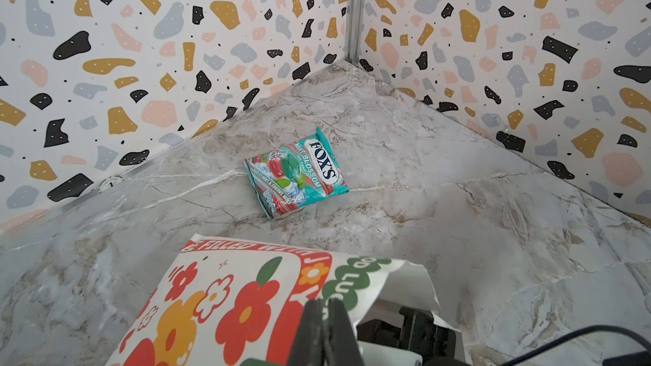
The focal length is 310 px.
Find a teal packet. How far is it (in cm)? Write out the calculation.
Location: (296, 175)
Endpoints: (256, 192), (335, 158)
Size in the image = sqrt((335 - 256)^2 + (192 - 158)^2) = 86 px
Actual size ≈ 14.0 cm
Depth = focal length * actual size / size in the image = 310 * 14.0 / 86 = 50.5 cm
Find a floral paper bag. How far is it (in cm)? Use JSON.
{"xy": [235, 358], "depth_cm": 14.0}
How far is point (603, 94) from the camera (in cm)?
50.8
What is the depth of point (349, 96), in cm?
69.9
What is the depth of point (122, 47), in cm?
46.5
